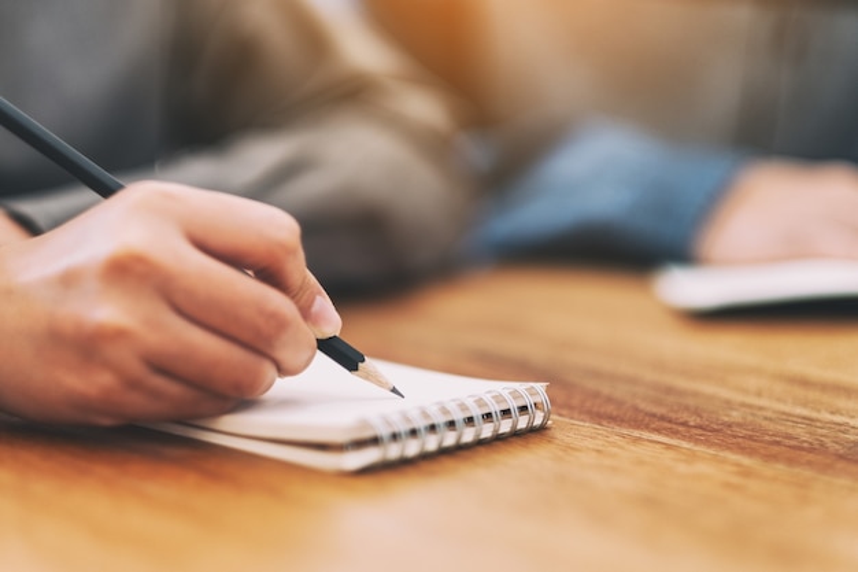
<question>Give an estimate of the distance between the notebook spiral binding at x=461, y=423 and the spiral notebook at x=372, y=417. Tell me briefly.</question>
<answer>Looks like 3.2 centimeters.</answer>
